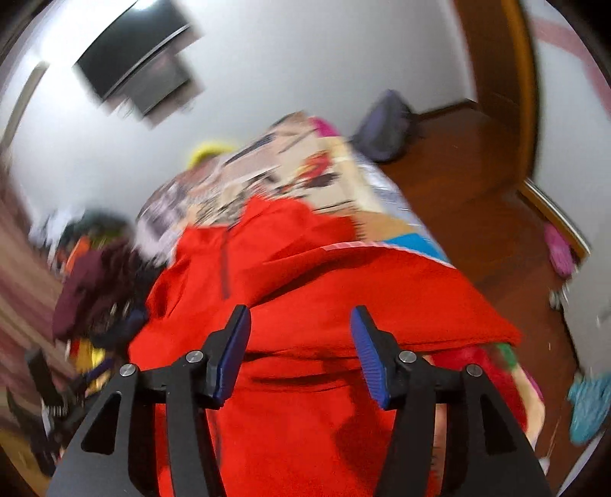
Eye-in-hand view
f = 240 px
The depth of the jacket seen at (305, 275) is 0.24 metres.
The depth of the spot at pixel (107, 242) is 1.36 metres.
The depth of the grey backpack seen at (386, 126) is 1.13 metres.
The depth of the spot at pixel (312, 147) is 0.63 metres.
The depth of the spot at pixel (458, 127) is 1.19 metres.
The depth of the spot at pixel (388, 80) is 1.18 metres.
